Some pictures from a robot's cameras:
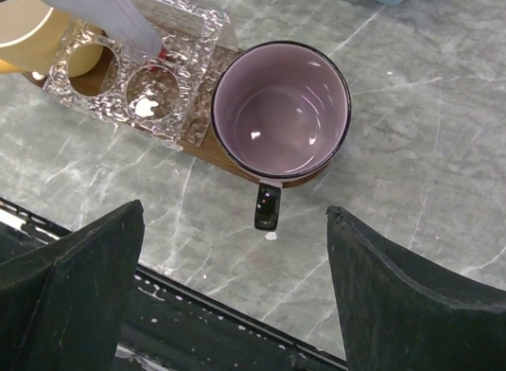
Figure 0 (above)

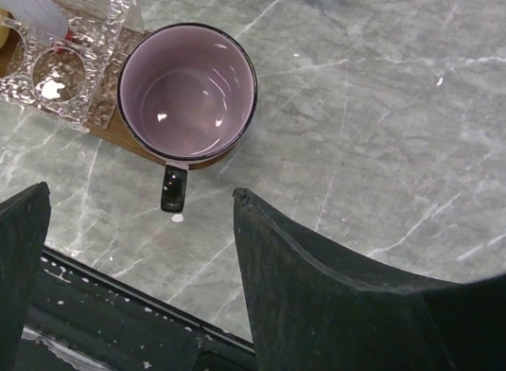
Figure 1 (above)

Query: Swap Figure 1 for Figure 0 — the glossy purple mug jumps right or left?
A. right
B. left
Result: A
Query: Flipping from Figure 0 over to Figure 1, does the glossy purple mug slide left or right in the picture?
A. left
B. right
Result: A
